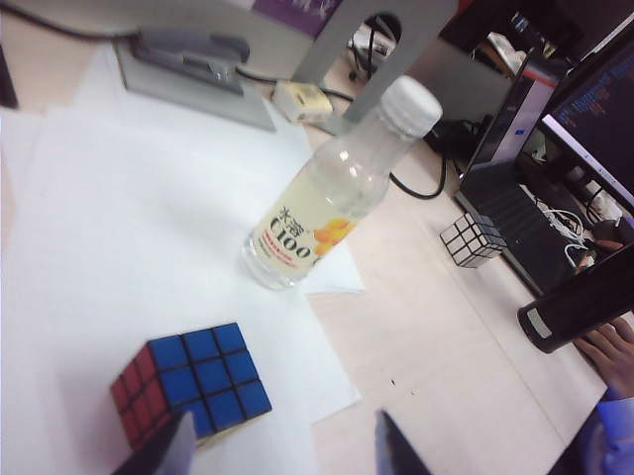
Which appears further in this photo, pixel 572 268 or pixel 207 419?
pixel 572 268

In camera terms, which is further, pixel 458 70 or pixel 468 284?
pixel 458 70

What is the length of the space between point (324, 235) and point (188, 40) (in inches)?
11.87

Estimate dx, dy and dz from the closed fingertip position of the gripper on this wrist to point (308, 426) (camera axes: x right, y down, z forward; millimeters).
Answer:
(-3, 100, 237)

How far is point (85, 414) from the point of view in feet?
0.817

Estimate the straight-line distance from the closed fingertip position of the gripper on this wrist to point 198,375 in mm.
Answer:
160

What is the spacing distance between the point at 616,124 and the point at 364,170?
754mm

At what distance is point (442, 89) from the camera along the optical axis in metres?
0.881

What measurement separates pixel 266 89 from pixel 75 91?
0.893 feet

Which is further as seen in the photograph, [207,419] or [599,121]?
[599,121]

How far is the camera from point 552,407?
0.561 meters

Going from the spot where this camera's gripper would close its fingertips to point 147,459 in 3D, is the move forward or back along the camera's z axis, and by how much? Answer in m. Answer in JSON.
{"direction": "back", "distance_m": 0.017}

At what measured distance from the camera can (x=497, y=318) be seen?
624mm

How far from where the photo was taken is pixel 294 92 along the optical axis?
60.4 centimetres

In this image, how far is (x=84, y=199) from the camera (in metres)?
0.335

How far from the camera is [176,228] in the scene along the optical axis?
371mm

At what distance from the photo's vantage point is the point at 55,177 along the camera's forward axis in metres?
0.332

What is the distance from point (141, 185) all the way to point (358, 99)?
0.425m

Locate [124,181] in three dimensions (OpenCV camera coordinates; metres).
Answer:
(-0.164, -0.047, 0.369)

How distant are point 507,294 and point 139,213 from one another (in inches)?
21.68

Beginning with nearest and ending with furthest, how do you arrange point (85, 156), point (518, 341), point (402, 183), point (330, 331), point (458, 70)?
point (85, 156)
point (330, 331)
point (518, 341)
point (402, 183)
point (458, 70)

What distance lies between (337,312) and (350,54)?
690mm

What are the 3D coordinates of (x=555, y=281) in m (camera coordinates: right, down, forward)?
(0.403, 0.075, 0.792)

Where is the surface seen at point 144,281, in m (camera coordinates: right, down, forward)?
(-0.129, 0.031, 0.322)

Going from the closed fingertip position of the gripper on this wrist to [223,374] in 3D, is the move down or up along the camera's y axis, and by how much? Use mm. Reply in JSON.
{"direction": "down", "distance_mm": 37}

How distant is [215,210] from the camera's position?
41.2 cm

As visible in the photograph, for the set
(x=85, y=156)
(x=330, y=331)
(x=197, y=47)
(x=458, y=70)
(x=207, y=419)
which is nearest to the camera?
(x=207, y=419)
